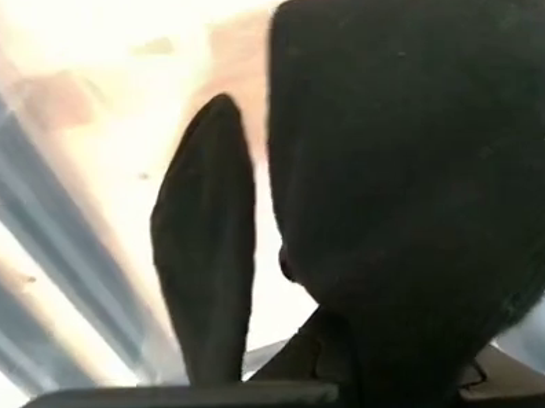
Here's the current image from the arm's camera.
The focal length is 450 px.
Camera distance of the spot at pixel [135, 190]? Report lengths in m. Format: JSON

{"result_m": 0.219}

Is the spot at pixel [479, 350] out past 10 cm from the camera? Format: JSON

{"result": false}

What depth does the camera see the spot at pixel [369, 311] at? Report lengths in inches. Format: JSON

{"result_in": 2.7}

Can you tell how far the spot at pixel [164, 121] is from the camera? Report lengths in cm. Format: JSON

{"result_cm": 20.1}

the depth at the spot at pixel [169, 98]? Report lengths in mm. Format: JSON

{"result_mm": 195}

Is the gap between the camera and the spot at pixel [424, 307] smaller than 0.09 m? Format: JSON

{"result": true}

